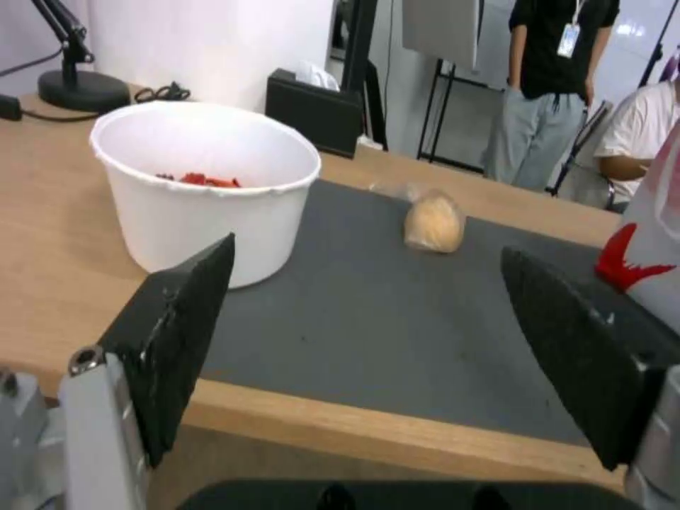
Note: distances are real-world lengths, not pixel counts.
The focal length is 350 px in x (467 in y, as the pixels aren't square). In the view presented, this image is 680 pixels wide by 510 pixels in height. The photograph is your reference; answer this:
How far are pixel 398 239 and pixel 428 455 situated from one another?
27.3 centimetres

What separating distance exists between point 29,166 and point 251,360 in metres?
0.389

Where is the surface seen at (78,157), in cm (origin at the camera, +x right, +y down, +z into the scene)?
(-37.3, -10.4, 48.7)

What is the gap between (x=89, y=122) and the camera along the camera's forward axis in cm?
58.6

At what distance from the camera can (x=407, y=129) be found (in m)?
3.097

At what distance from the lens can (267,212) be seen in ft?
1.042

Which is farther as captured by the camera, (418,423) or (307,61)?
(307,61)

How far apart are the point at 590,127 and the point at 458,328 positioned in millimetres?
2291

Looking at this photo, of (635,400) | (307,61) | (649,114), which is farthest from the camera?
(649,114)

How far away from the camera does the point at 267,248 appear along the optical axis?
0.344m

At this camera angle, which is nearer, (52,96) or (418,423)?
(418,423)

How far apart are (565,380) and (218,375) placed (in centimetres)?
24.8

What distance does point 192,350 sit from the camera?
97 mm

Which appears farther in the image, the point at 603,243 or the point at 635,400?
the point at 603,243

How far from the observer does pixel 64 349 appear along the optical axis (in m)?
0.264

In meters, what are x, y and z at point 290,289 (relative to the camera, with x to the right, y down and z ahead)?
(-0.053, 0.028, 0.370)

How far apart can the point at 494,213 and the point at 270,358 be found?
1.809 feet

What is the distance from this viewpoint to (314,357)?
1.017 feet

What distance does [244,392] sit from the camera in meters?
0.271

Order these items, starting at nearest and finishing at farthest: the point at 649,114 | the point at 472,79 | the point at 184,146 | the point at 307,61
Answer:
the point at 184,146 < the point at 307,61 < the point at 649,114 < the point at 472,79

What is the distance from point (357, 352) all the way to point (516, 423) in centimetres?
14.8

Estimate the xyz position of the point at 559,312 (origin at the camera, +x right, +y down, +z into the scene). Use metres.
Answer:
(0.059, 0.012, 0.092)

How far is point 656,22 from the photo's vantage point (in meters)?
2.613
